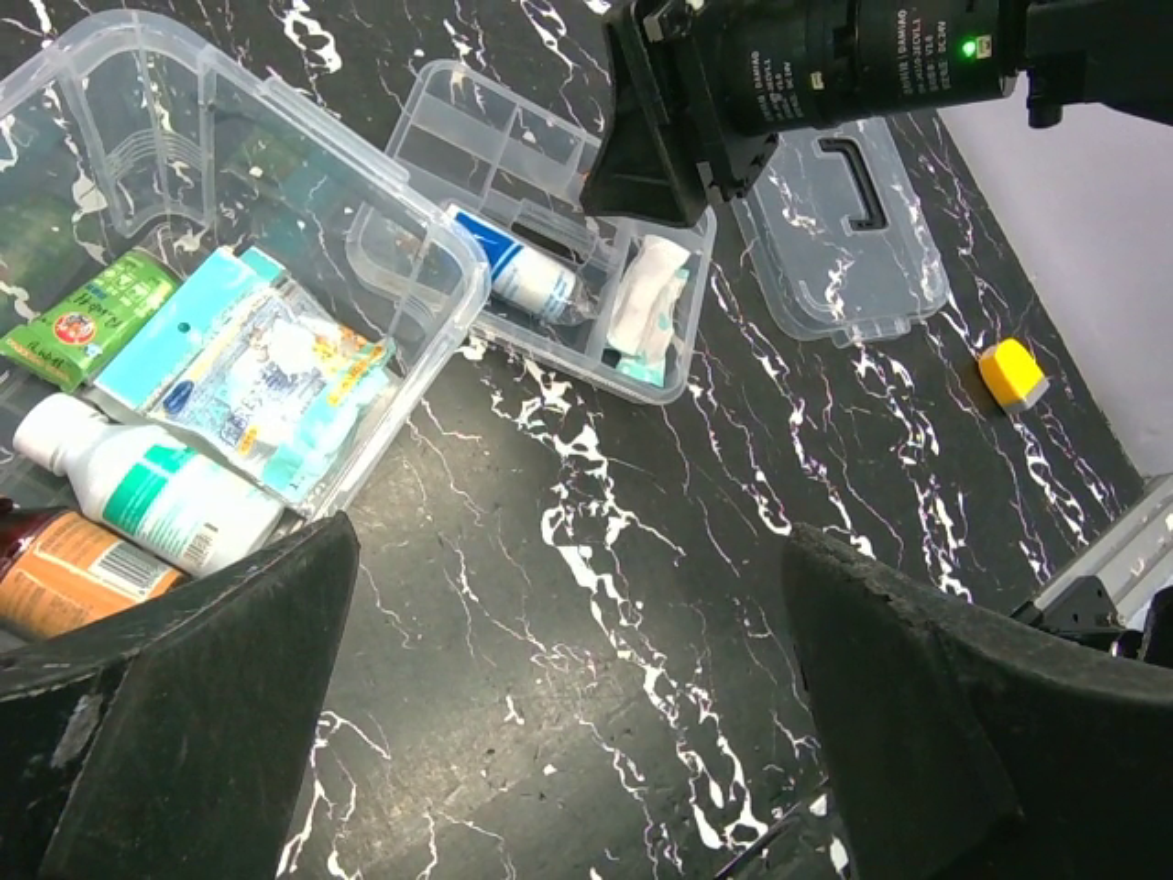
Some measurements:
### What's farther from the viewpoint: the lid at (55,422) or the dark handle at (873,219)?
dark handle

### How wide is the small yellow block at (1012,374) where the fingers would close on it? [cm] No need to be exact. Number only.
4

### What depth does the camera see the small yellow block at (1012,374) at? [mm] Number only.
564

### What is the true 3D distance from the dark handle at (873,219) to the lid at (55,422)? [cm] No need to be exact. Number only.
56

